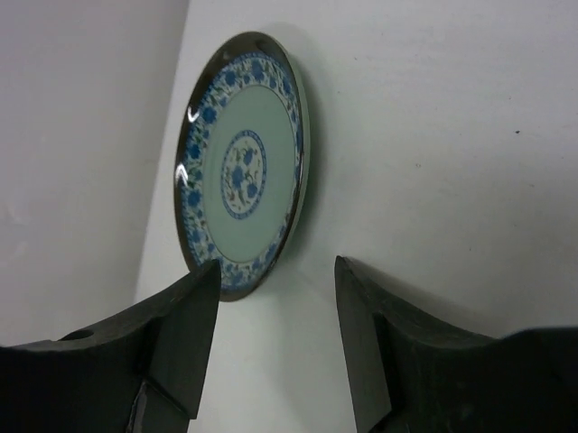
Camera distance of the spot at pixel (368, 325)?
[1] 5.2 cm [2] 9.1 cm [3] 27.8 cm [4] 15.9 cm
2
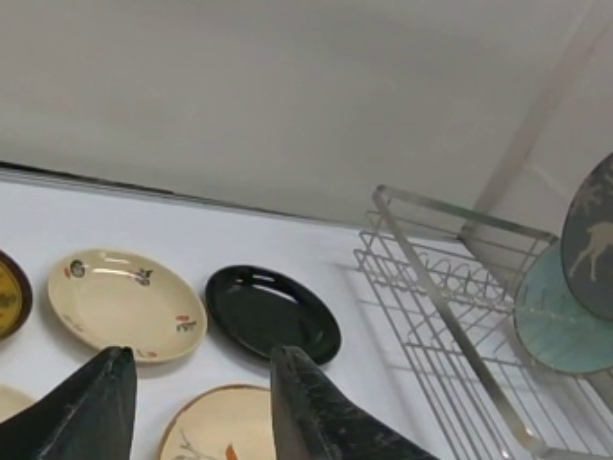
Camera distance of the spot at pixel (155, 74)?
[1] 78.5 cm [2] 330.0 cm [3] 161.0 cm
1
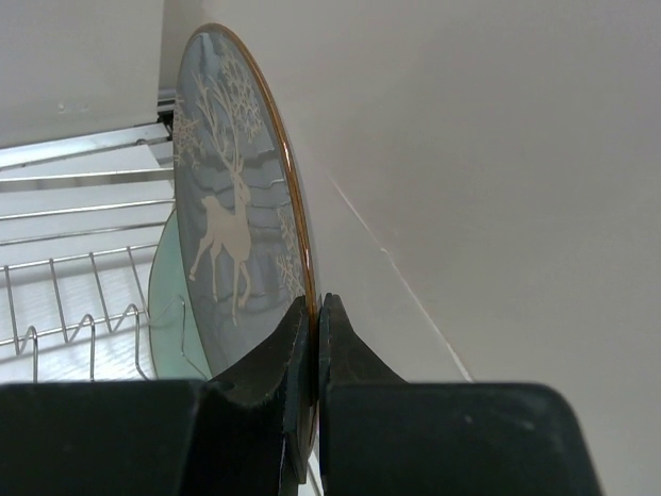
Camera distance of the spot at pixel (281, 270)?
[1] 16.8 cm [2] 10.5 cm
1
